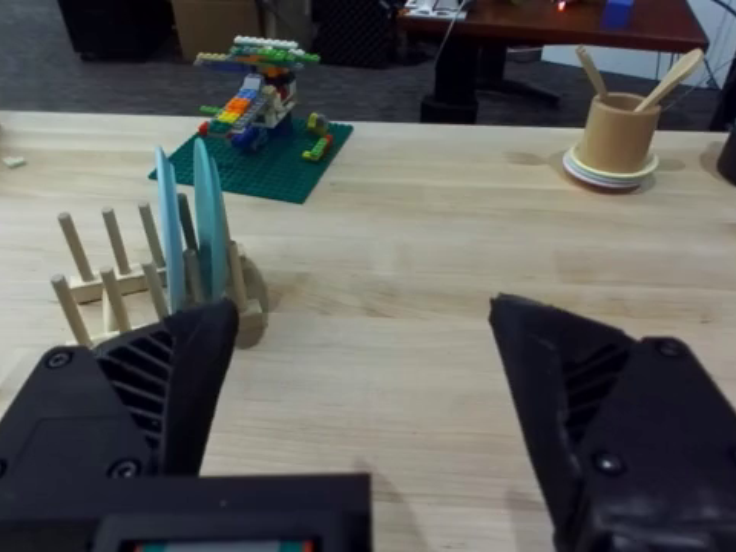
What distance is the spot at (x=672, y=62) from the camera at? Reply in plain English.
Estimated at 2.73 metres.
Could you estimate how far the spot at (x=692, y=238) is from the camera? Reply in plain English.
Depth: 0.47 metres.
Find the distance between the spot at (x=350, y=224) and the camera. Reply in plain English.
Maybe 0.49 metres.
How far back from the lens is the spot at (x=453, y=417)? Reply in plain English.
Roughly 0.34 metres from the viewpoint.
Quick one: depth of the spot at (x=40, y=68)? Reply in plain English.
Roughly 3.07 metres from the viewpoint.
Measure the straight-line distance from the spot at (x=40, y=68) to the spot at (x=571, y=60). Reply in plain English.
Best guess: 2.89 metres.
